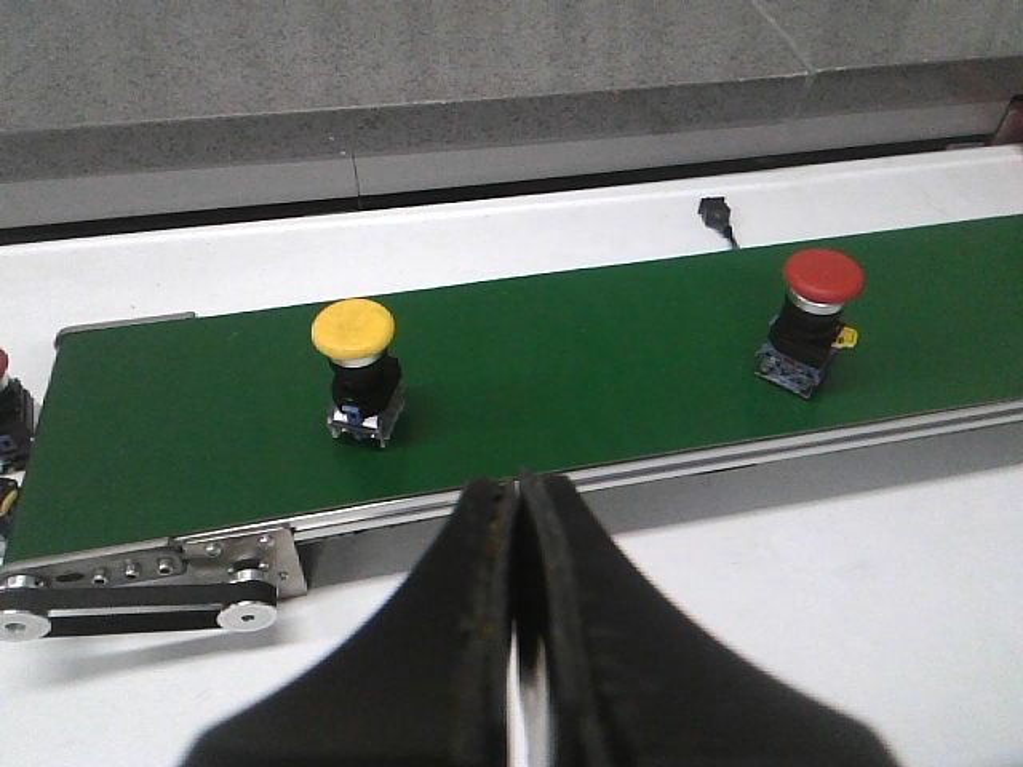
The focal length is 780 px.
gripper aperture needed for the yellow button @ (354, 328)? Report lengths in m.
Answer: 0.037 m
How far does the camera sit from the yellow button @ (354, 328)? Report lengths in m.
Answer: 0.358 m
